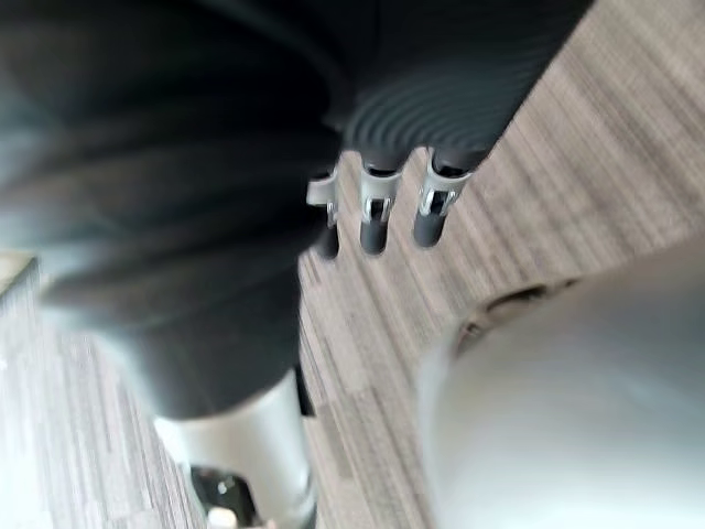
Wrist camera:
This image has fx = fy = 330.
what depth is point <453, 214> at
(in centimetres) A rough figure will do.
59
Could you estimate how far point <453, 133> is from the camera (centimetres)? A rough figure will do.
9
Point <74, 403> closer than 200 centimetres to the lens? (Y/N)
Y
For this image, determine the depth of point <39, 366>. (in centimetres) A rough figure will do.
129
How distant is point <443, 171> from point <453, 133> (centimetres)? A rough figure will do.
5
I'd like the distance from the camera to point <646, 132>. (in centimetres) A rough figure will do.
47
